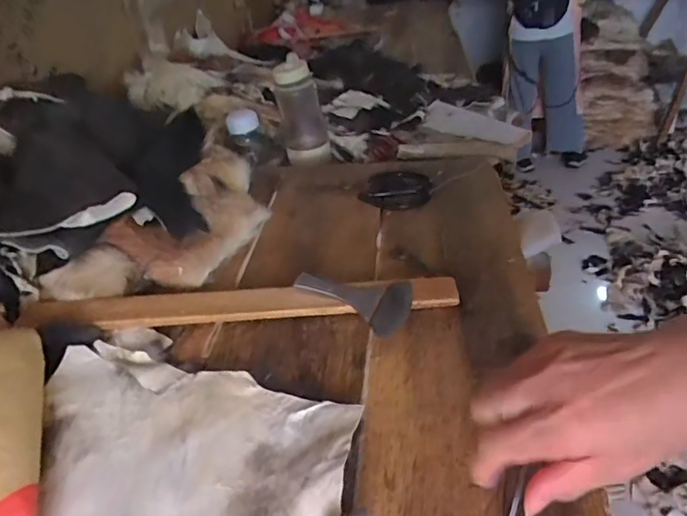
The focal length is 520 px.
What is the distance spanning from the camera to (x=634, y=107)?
2287mm

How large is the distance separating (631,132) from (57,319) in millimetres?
2567

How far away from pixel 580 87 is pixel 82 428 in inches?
100.62

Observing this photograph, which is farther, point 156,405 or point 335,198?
point 335,198

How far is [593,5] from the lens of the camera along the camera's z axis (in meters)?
2.250

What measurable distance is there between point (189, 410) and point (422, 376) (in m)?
0.222

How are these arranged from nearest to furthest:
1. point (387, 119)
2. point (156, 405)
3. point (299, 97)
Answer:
1. point (156, 405)
2. point (299, 97)
3. point (387, 119)

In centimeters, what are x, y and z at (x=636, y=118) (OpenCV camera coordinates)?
(135.7, -64.6, 233.7)

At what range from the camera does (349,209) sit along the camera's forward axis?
779mm

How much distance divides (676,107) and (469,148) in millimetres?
1895

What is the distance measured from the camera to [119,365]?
1.823 ft

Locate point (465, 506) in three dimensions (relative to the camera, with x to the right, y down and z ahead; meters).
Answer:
(0.098, 0.199, 0.414)

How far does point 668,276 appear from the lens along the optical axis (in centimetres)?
166.4

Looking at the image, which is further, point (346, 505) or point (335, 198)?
point (335, 198)

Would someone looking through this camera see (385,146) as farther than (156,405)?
Yes

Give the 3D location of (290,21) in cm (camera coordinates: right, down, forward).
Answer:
(-17.2, -78.2, 175.6)

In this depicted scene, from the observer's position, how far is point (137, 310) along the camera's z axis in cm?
60.3

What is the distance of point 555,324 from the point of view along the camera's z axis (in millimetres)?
1643

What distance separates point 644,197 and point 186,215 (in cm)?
202.9

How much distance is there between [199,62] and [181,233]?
54.3 cm

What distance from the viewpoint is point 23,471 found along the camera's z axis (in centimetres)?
44.0

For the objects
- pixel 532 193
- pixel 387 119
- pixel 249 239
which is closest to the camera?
pixel 249 239

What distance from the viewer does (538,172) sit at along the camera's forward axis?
233.9cm
